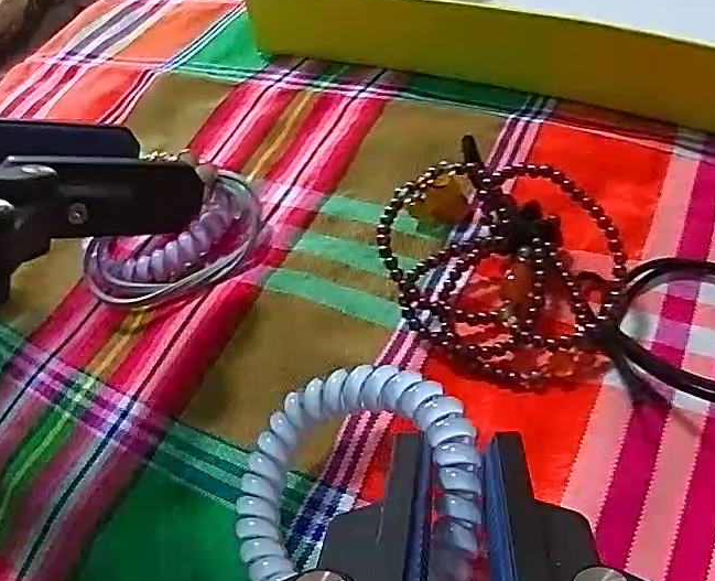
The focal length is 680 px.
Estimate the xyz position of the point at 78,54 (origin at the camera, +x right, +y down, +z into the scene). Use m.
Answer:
(-0.146, -0.119, 0.314)

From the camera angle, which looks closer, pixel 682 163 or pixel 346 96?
pixel 682 163

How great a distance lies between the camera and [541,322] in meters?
0.162

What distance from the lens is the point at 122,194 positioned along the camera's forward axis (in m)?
0.152

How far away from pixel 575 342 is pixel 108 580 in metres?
0.123

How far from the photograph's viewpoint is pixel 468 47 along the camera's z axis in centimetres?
21.6

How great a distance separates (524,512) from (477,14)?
164mm

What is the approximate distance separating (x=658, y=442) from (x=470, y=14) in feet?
0.472

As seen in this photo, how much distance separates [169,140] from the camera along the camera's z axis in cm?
24.7

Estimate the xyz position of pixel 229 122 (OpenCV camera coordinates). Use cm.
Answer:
(-4.8, -6.1, 24.3)

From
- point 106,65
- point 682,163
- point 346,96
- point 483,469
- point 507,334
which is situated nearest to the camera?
point 483,469

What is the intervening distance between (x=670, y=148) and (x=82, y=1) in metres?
0.504

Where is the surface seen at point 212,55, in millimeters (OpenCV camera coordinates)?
(-66, -102, 283)

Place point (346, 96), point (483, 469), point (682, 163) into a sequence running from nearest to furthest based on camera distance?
point (483, 469), point (682, 163), point (346, 96)

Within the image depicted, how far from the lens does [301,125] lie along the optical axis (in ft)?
0.764

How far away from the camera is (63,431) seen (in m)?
0.170

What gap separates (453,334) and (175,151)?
135 millimetres

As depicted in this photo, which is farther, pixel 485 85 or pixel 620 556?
pixel 485 85

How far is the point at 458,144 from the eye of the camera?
205 millimetres

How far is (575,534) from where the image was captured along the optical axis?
0.287ft

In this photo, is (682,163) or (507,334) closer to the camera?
(507,334)

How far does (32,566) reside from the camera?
14.6cm
